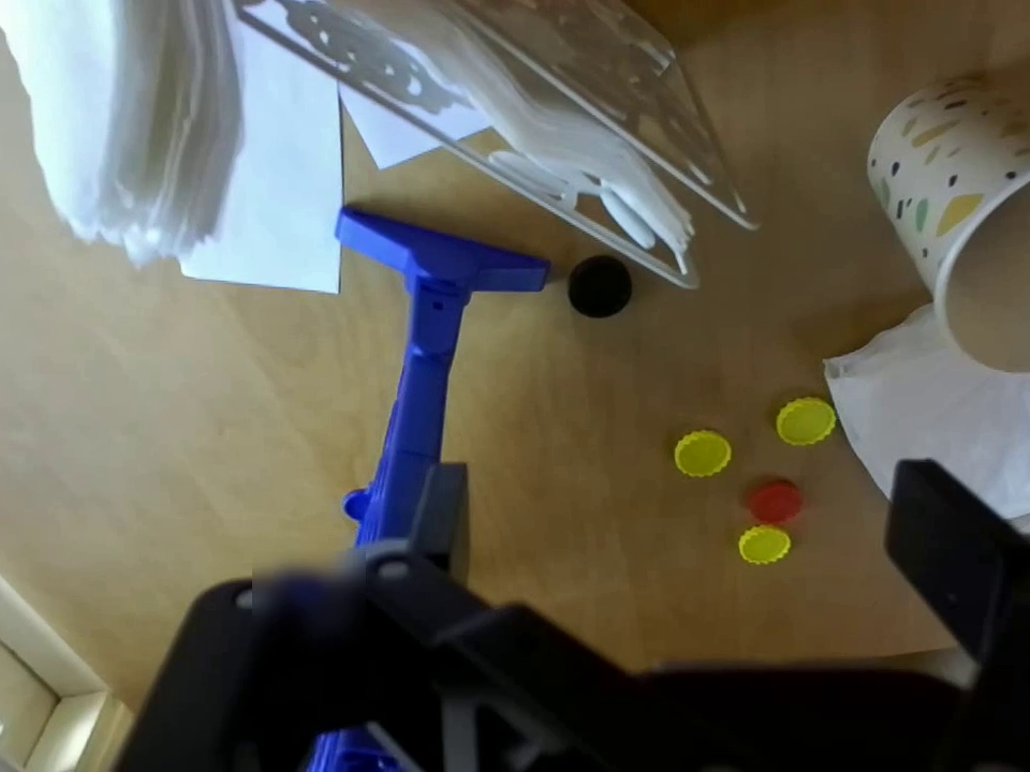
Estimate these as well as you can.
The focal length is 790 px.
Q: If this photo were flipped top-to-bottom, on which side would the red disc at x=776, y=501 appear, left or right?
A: Right
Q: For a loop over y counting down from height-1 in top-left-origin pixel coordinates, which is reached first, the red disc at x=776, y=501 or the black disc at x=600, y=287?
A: The red disc
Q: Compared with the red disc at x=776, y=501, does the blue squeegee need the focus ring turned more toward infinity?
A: No
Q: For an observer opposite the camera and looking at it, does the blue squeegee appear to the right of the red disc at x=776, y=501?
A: Yes
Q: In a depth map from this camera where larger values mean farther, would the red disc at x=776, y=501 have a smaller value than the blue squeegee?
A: No
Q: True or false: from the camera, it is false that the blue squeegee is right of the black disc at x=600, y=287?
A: True
